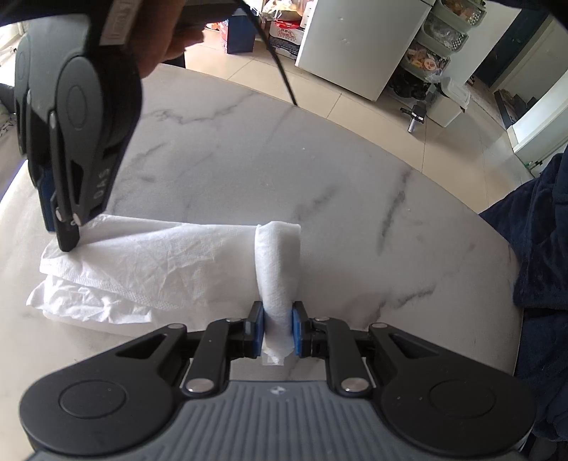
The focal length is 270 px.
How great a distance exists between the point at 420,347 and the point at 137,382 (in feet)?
0.29

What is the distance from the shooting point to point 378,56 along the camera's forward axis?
4.207ft

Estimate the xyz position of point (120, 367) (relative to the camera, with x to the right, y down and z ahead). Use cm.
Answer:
(-4.5, 3.5, 6.1)

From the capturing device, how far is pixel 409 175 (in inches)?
10.26

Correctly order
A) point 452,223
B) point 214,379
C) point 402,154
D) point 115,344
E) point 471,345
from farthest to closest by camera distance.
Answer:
1. point 402,154
2. point 452,223
3. point 471,345
4. point 115,344
5. point 214,379

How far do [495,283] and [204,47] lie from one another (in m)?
2.08

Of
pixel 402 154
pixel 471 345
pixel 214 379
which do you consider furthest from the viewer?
pixel 402 154

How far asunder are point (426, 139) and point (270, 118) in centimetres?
203.5

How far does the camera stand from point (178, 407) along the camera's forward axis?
5.0cm

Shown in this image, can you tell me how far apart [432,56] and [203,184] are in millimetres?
2211

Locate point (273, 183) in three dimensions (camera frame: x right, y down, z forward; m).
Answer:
(-0.004, -0.054, 0.225)

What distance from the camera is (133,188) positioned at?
201 millimetres

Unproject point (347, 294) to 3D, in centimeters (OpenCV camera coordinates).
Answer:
(5.6, 3.9, 20.4)

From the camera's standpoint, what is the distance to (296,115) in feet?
0.85

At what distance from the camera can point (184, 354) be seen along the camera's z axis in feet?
0.29

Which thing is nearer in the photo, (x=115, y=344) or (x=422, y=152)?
(x=115, y=344)

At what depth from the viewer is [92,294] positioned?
0.473 feet

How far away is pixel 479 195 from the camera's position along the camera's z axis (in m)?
1.66

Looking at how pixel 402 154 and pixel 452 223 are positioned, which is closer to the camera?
pixel 452 223

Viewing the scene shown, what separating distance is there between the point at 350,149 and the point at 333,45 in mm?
1579

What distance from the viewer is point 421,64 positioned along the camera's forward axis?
1455 millimetres

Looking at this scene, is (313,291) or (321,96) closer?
(313,291)

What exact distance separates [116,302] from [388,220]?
0.24 meters
